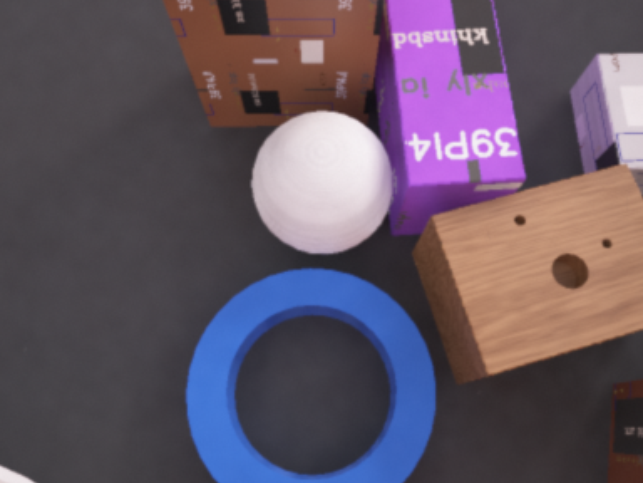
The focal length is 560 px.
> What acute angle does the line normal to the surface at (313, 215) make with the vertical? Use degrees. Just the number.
49
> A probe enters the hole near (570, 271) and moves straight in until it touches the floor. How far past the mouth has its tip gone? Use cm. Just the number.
1.2
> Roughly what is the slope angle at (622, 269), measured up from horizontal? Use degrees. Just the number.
0
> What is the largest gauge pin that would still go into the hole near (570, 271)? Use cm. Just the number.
1.5
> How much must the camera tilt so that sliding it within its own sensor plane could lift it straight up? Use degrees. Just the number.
72
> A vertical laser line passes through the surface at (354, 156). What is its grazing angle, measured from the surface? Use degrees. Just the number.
65
